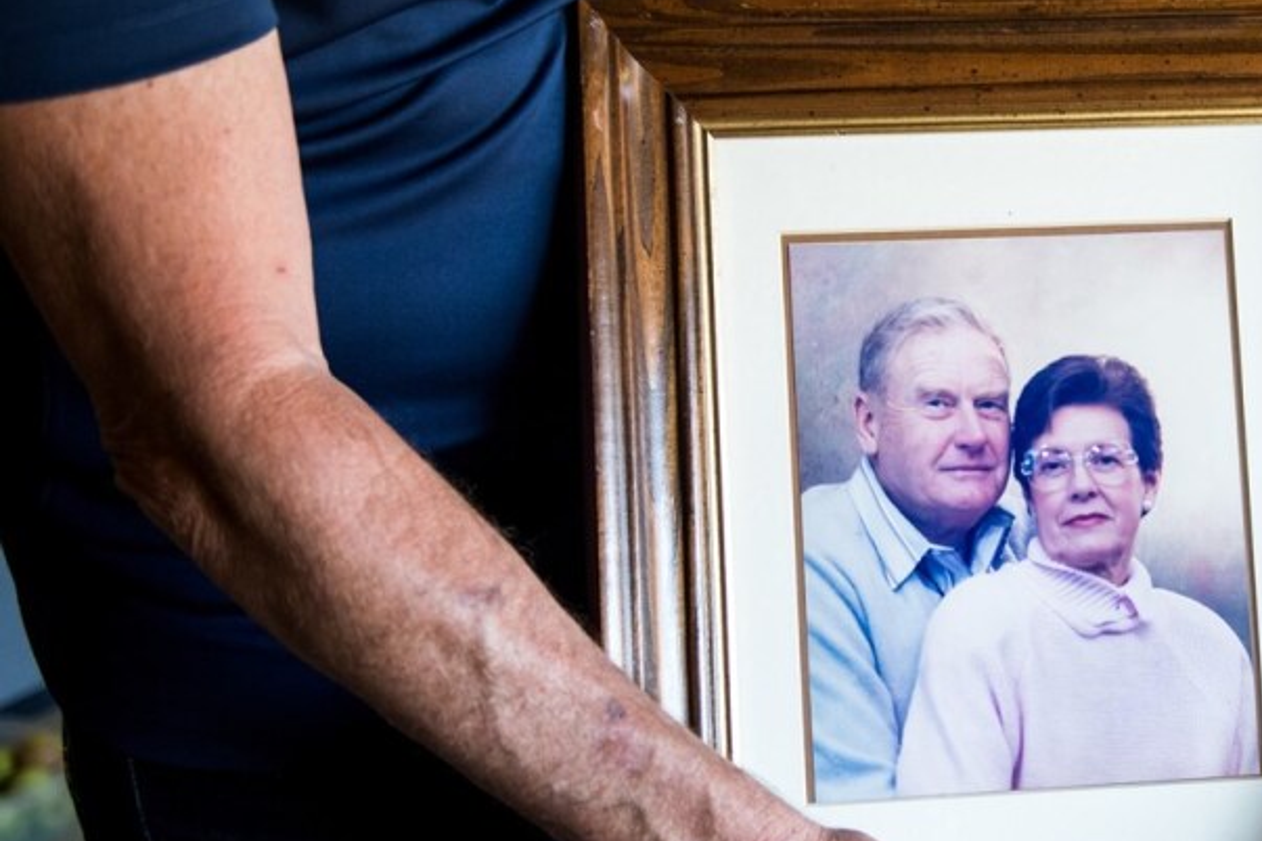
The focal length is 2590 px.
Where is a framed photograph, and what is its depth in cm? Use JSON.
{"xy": [1032, 455], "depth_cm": 115.3}
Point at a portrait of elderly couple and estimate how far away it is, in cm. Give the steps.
Pixel: (1022, 513)
Edge pixels: (1005, 233), (1043, 785)
Size in the image = sqrt((1043 - 1005)^2 + (785 - 233)^2) = 553 px
Real size: about 24.6 cm
Distance = focal length * real size / size in the image = 2590 * 24.6 / 553 = 115.2 cm
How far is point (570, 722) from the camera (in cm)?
104.6
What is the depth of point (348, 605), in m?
1.023
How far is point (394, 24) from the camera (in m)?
1.082
